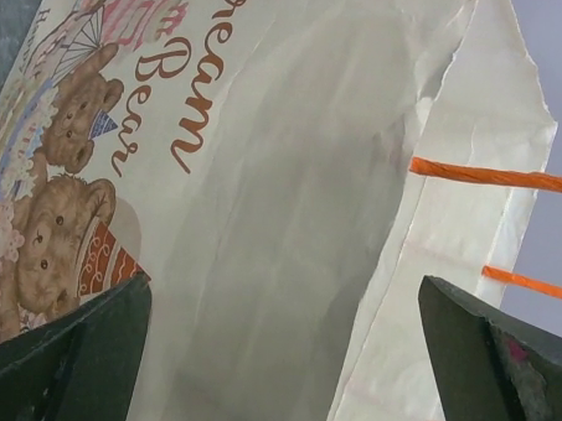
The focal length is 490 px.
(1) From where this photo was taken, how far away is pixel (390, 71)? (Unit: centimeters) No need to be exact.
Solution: 13 cm
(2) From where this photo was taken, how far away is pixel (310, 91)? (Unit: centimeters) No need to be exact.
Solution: 14 cm
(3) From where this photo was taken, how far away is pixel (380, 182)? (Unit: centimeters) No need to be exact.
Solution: 12 cm
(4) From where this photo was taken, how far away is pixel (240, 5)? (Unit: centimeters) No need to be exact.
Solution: 17 cm
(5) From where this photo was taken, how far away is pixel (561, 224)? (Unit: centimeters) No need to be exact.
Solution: 63 cm
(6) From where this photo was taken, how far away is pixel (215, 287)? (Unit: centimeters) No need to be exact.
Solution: 13 cm
